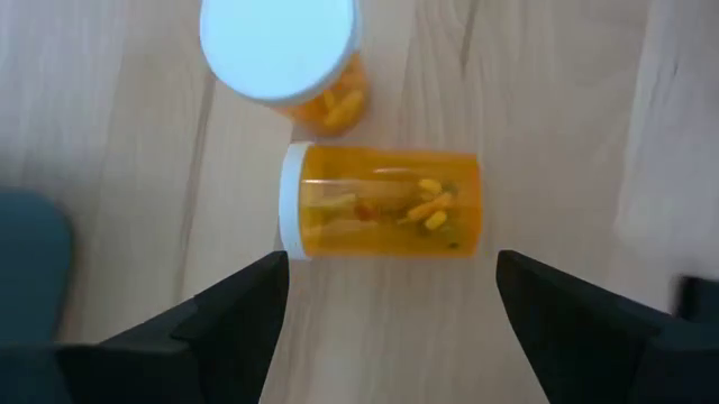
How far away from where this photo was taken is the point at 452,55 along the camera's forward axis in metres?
0.158

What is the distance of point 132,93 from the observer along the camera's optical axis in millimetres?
178

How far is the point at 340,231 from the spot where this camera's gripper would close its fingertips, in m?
0.025

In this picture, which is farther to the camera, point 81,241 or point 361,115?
point 81,241

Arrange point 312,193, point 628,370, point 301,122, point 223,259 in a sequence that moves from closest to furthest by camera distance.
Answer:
point 628,370
point 312,193
point 301,122
point 223,259

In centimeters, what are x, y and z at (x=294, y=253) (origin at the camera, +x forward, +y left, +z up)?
(12.7, 2.3, -1.7)

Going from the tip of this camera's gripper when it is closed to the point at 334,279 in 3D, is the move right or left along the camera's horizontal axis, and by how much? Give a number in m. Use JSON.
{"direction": "left", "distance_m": 0.023}

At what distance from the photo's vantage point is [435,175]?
125 mm

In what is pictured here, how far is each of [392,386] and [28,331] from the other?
0.531 feet

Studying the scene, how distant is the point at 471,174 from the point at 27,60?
0.228 meters

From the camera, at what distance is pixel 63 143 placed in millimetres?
182

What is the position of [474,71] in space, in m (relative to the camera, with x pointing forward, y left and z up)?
(0.157, -0.049, 0.058)

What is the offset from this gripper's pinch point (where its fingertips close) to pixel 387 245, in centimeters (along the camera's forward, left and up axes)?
(1.7, 0.2, 0.5)

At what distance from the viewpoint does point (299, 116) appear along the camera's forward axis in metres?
0.129

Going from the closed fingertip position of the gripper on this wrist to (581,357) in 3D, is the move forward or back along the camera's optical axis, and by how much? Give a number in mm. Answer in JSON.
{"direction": "back", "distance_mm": 37}

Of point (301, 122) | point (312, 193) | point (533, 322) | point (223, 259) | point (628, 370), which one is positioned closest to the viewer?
point (628, 370)

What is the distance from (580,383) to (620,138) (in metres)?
0.117

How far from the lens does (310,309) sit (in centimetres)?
16.3

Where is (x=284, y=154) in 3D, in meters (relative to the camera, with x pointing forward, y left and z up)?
(0.167, 0.036, 0.023)

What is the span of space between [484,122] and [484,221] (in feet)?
0.139

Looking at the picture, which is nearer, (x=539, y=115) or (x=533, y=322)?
(x=533, y=322)

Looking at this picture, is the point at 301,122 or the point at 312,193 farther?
the point at 301,122

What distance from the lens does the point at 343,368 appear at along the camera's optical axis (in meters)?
0.161

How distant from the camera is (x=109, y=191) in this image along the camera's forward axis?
178 millimetres

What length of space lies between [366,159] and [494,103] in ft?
0.220

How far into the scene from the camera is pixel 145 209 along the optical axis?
0.575ft

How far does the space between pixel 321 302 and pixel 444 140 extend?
8.9 cm
